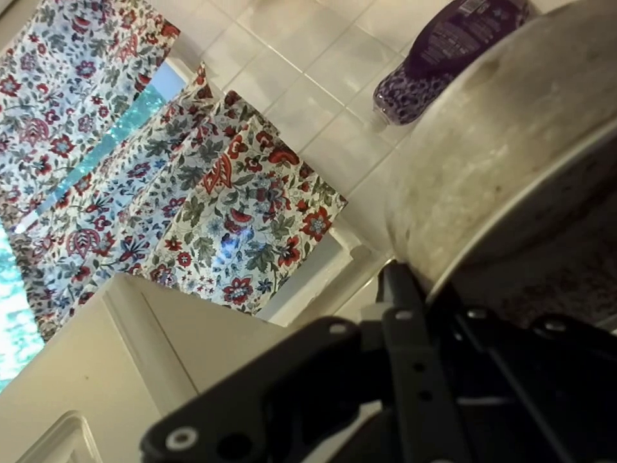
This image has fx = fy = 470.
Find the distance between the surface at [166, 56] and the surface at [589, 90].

837 millimetres

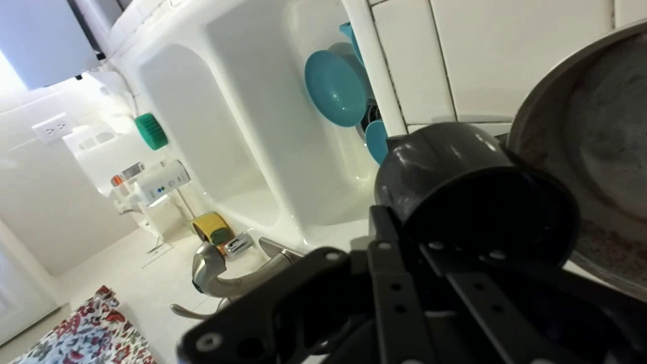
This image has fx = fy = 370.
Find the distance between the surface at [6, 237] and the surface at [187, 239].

474 millimetres

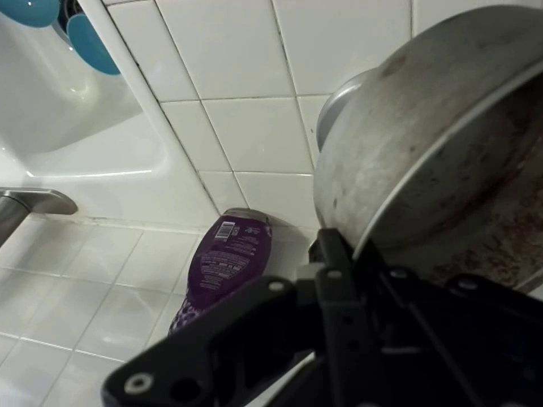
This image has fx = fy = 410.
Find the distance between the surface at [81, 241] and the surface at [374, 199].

721 millimetres

